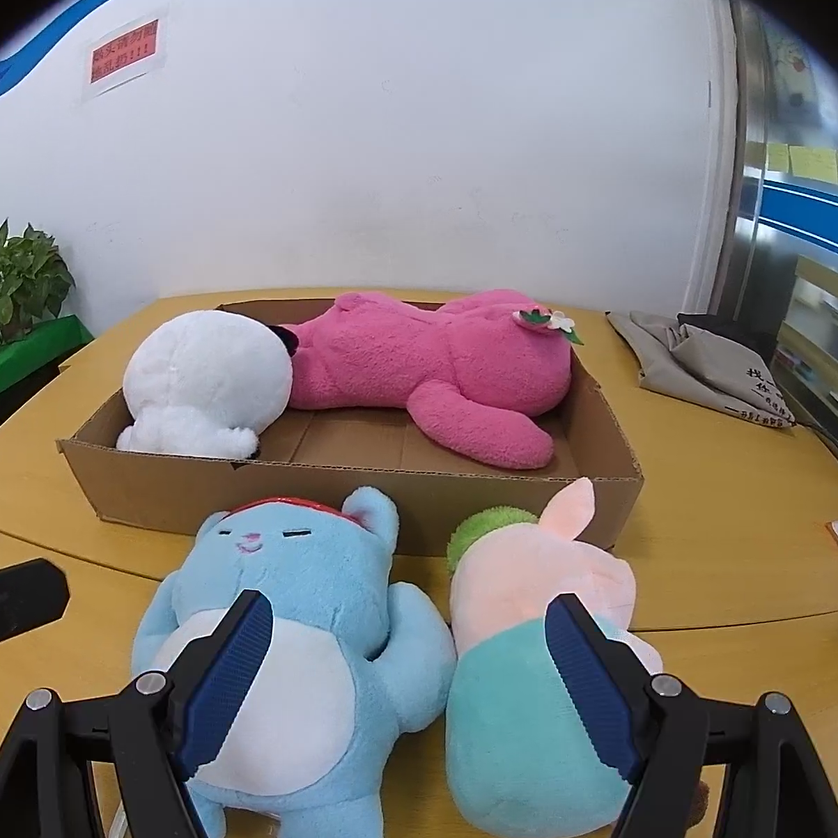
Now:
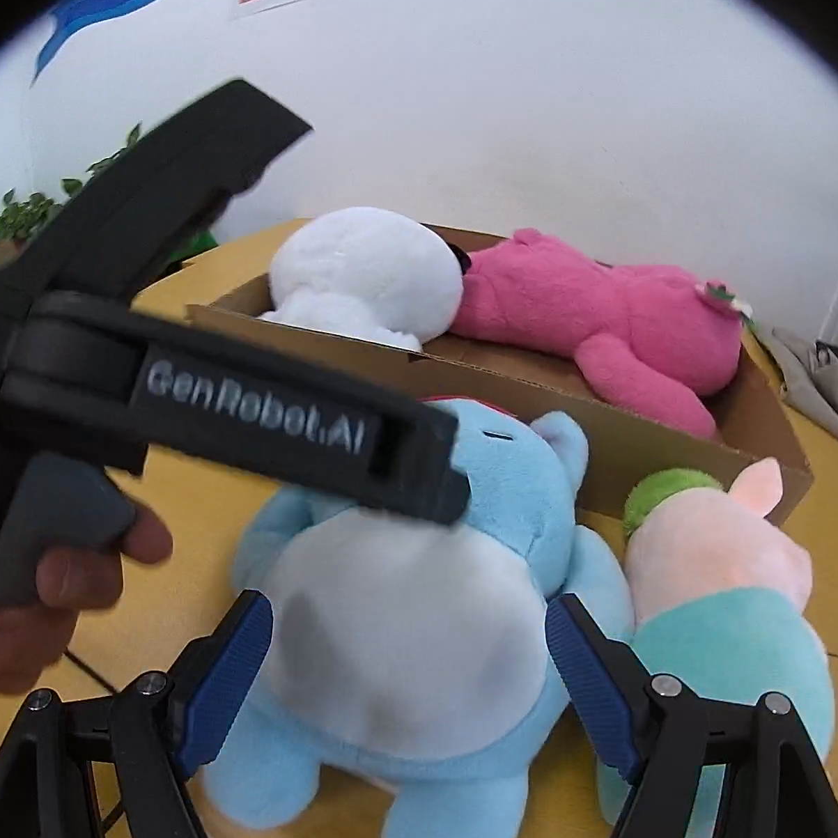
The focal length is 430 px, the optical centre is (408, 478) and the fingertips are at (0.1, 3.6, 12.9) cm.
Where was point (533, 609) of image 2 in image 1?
[341, 671]
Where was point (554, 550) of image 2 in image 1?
[359, 617]
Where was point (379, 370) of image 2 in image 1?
[209, 482]
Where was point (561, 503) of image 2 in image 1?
[362, 576]
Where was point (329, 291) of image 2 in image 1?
[170, 405]
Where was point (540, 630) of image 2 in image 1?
[349, 686]
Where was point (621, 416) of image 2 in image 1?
[424, 477]
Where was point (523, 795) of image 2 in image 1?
[376, 811]
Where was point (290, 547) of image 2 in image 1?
[164, 646]
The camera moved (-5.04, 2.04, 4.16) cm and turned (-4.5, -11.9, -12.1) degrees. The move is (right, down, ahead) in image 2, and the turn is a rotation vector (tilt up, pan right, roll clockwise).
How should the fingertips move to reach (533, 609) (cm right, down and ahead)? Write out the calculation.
Same point in image 1: (341, 671)
Lens distortion: too large to triangulate
Estimated depth ≈ 13.2 cm
Right of the camera ≈ 4.1 cm
Down from the camera ≈ 4.3 cm
Offset = (right, down, depth) − fingertips = (4.1, 4.3, 13.2) − (0.1, 3.6, 12.9) = (4.0, 0.7, 0.3) cm
Is that point where the fingertips would close? maybe
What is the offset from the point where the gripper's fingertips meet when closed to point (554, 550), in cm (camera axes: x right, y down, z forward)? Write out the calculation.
Same point in image 1: (359, 617)
Lens distortion: too large to triangulate
Estimated depth ≈ 15.6 cm
Right of the camera ≈ 5.6 cm
Down from the camera ≈ 2.7 cm
Offset = (right, down, depth) − fingertips = (5.6, 2.7, 15.6) − (0.1, 3.6, 12.9) = (5.5, -0.9, 2.7) cm
Is that point where the fingertips would close? no
